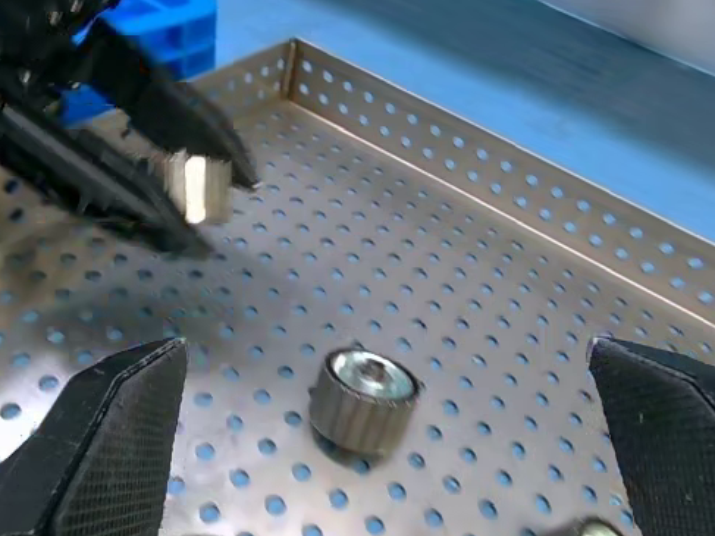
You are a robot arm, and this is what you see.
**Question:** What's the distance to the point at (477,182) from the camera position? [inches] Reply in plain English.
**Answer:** From where the picture was taken, the point at (477,182) is about 13.2 inches away.

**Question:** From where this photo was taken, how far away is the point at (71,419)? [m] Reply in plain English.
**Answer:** Looking through the camera, the point at (71,419) is about 0.066 metres away.

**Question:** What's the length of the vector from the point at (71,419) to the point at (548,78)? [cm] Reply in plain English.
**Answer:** The estimated distance from the point at (548,78) to the point at (71,419) is 48.8 centimetres.

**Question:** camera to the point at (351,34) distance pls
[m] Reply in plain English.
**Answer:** Along the camera's viewing axis, the point at (351,34) is 0.463 metres out.

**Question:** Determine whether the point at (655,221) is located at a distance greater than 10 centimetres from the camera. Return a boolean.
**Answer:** True

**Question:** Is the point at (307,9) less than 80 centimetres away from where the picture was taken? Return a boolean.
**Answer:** True

